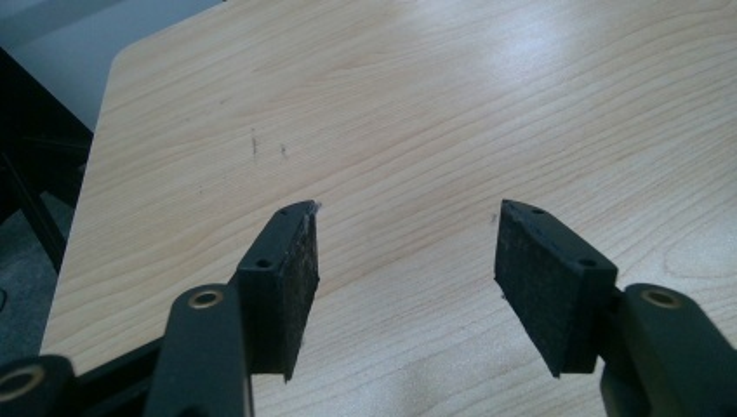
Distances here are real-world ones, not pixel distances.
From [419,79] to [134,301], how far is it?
23.1 cm

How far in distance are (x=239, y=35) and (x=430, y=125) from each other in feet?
0.85

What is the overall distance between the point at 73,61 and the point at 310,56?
52.17 inches

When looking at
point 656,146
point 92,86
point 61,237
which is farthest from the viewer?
point 92,86

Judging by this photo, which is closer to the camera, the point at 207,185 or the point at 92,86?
the point at 207,185

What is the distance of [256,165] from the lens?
260mm

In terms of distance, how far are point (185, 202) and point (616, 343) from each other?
25.8 centimetres

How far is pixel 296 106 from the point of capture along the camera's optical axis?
287mm

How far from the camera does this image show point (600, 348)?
0.07 metres

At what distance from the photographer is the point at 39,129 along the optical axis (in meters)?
1.08

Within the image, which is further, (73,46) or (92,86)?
(92,86)

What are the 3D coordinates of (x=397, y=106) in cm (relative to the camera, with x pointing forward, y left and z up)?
(25.6, -1.9, 6.9)

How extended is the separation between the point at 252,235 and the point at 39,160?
1.28 meters

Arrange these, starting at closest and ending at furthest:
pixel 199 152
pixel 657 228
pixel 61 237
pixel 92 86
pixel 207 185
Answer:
pixel 657 228 → pixel 207 185 → pixel 199 152 → pixel 61 237 → pixel 92 86

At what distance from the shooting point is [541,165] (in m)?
0.20

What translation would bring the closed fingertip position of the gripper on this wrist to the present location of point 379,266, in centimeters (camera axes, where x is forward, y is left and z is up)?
(7.7, 0.4, -2.2)

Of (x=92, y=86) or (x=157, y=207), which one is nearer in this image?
(x=157, y=207)

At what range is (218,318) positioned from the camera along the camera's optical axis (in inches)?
2.48

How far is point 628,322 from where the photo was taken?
65 millimetres

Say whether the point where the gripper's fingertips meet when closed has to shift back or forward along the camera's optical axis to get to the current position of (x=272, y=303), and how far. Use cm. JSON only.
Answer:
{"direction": "back", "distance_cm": 4.0}

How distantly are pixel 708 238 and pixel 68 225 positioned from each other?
1562 millimetres

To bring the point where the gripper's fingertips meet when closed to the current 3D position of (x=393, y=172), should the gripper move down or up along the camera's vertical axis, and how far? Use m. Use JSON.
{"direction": "up", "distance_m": 0.028}

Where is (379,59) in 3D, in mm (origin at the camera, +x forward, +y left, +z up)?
(293, -8, 115)

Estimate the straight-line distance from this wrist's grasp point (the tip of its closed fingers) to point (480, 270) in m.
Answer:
0.08

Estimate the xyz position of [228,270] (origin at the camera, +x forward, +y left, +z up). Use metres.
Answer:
(0.215, 0.080, -0.036)

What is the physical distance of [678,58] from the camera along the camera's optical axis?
216mm

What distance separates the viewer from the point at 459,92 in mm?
248
